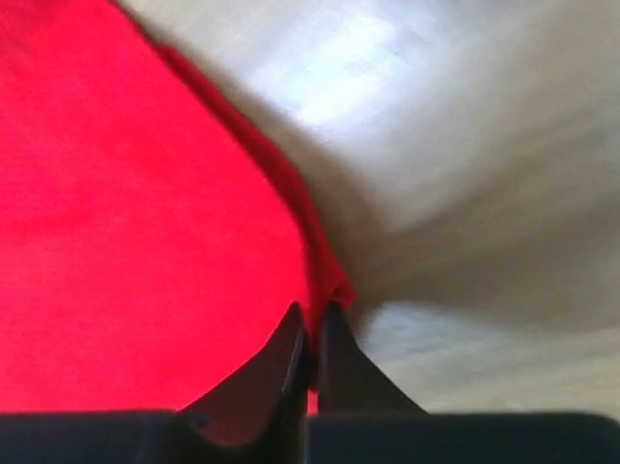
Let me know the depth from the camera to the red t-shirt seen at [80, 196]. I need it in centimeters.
16.9 cm.
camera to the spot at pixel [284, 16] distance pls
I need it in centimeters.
13.0 cm.
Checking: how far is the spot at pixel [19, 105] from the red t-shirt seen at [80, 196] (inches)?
1.2 in.
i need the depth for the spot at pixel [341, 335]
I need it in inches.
4.7 in.
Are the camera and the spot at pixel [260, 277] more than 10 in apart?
Nope.
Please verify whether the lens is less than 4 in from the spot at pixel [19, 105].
Nope.
